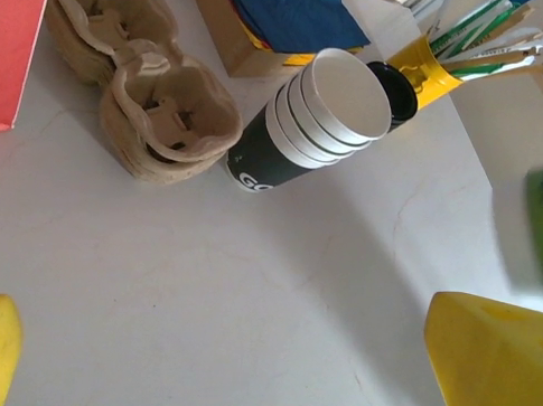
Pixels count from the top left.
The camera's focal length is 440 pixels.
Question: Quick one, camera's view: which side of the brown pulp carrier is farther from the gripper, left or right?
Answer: left

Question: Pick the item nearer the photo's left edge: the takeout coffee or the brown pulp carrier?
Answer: the brown pulp carrier

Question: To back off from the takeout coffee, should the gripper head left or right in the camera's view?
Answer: left

